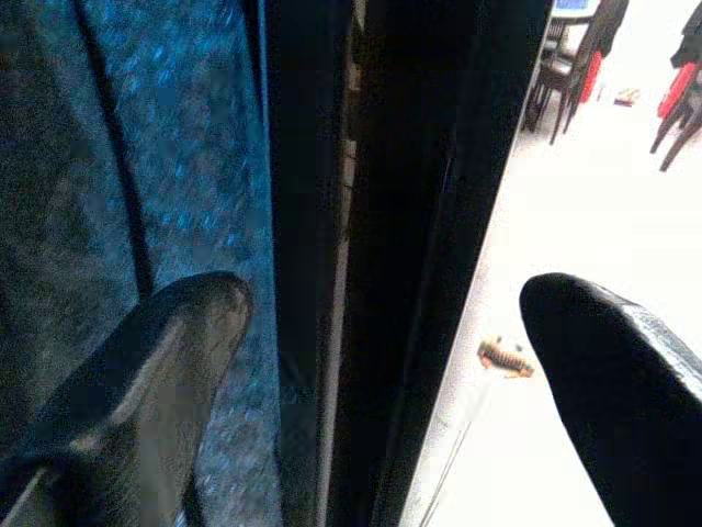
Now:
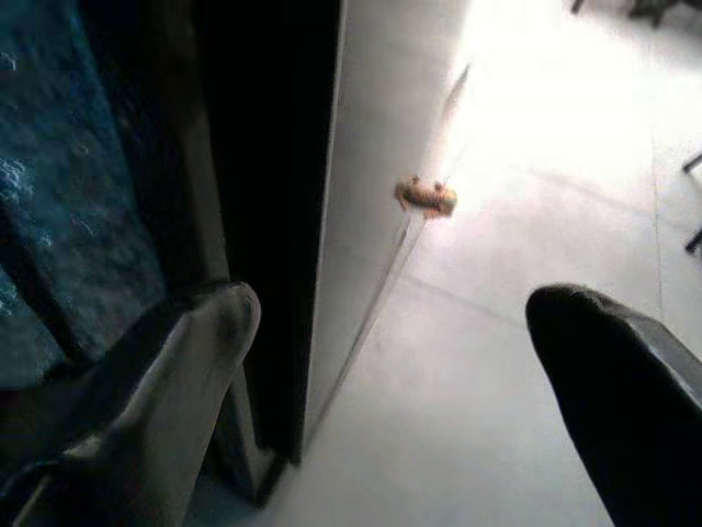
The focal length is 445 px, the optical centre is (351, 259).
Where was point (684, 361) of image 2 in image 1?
on the gripper
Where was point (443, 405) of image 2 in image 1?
out of view
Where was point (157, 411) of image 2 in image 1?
on the gripper
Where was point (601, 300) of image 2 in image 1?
on the gripper
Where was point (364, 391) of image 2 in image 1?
out of view
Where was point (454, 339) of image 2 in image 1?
out of view
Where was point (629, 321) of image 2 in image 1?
on the gripper
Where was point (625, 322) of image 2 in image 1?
on the gripper
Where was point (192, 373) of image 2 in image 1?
on the gripper
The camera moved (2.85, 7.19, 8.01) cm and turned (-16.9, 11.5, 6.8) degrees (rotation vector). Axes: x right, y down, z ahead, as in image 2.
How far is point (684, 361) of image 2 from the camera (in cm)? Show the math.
Same point in image 1: it moves with the camera, so can't triangulate
Depth ≈ 6.6 cm
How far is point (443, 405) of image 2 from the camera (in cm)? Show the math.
Same point in image 1: out of view, so can't triangulate
Depth ≈ 79.1 cm
